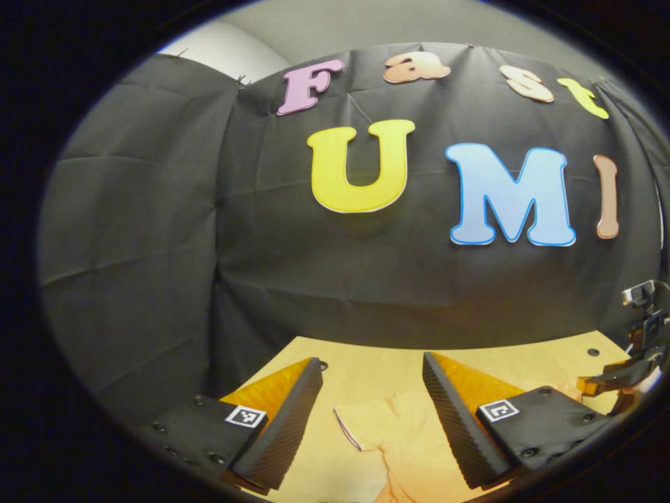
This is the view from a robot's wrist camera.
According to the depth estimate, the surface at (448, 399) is 7.5 centimetres from the camera.
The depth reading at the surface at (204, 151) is 93.6 centimetres.
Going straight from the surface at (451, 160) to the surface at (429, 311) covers 52.9 centimetres.
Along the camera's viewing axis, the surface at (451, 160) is 55.6 centimetres out.
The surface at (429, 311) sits 59.4 centimetres from the camera.
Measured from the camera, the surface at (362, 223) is 65.7 centimetres away.
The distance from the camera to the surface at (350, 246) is 67.4 centimetres.
